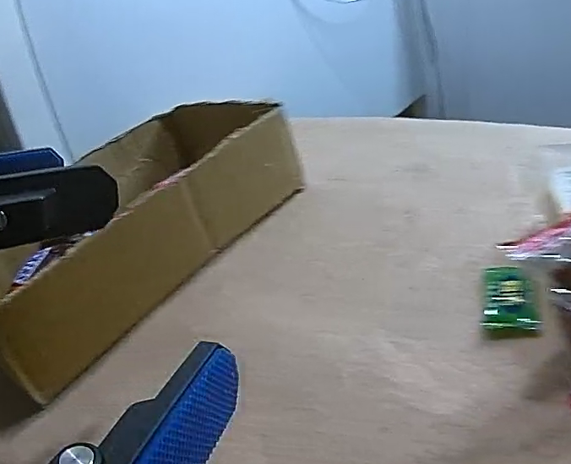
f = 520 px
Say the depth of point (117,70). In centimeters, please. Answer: Looks like 47.8 centimeters.
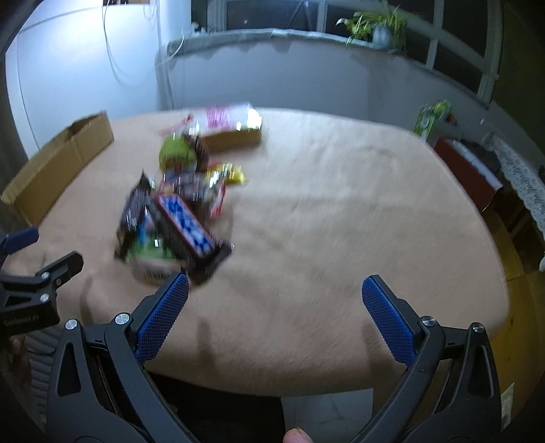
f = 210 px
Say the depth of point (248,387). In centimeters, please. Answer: Looks like 9.6 centimeters.
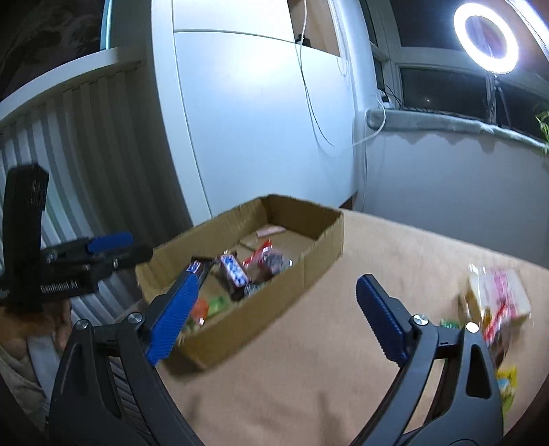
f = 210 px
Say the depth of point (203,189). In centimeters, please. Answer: Looks like 33.7 centimeters.
